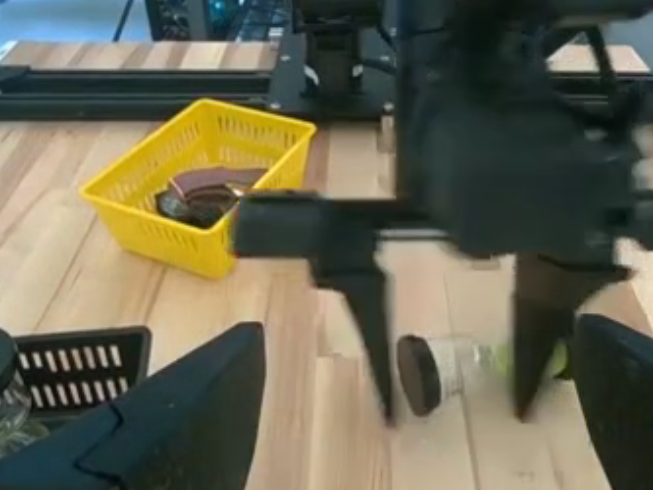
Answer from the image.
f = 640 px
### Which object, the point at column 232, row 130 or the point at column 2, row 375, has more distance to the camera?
point at column 232, row 130

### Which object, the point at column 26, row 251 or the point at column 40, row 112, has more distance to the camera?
point at column 40, row 112

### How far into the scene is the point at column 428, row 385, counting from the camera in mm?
341

